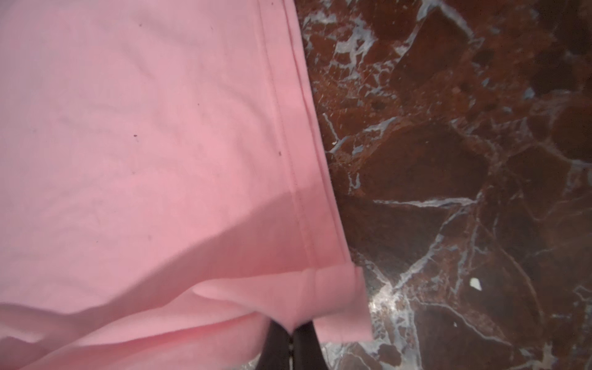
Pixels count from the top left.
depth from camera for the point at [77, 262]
16.4 cm
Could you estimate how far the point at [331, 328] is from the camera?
12.9 cm
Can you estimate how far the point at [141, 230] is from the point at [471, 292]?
22.5 cm
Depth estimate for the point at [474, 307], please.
12.5 cm
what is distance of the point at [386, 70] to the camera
13.5 cm
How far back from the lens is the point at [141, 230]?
15.7 cm
